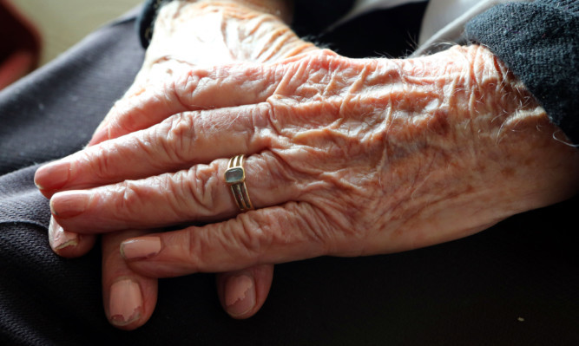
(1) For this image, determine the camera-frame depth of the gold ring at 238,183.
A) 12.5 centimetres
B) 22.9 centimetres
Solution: B
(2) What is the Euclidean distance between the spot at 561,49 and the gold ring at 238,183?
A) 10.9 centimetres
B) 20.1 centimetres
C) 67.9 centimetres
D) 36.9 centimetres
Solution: A
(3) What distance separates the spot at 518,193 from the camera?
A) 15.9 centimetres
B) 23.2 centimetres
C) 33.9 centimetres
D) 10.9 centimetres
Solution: B
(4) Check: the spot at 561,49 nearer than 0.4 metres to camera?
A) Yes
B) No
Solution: A
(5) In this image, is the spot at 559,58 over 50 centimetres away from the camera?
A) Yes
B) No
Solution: B
